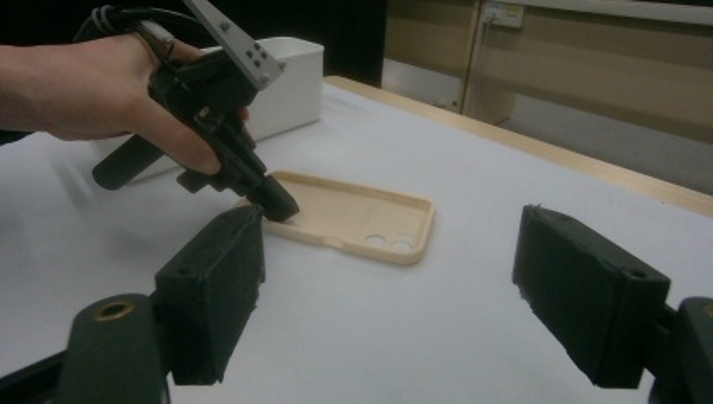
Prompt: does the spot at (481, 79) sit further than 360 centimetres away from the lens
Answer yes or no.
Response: no

